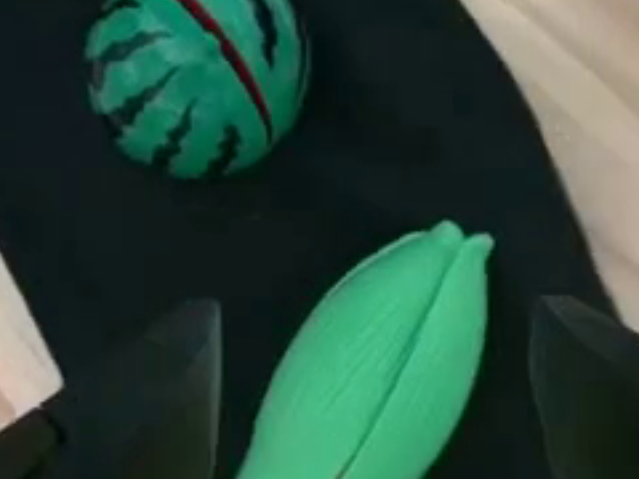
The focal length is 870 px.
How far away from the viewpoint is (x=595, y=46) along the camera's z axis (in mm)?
269

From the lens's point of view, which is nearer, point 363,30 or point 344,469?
point 344,469

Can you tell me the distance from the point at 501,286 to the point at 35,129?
0.149m

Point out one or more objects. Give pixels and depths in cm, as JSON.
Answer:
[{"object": "green pod", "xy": [374, 389], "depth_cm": 22.4}]

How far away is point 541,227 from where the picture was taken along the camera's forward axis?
10.10 inches

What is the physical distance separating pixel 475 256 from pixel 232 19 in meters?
0.095

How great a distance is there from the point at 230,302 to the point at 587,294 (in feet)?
0.341

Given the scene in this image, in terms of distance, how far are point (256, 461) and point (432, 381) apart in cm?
4.9

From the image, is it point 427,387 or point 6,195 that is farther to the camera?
point 6,195

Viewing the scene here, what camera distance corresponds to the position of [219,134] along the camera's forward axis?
0.236m

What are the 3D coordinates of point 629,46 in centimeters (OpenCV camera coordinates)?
(9.7, -6.0, 26.8)

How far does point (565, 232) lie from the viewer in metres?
0.256

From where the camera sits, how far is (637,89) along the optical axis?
26.6 cm

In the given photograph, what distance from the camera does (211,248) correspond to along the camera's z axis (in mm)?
259

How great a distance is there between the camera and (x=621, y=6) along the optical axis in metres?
0.270

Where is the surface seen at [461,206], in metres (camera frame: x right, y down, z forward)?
(0.042, -0.010, 0.258)

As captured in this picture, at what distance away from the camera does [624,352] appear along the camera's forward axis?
90 millimetres
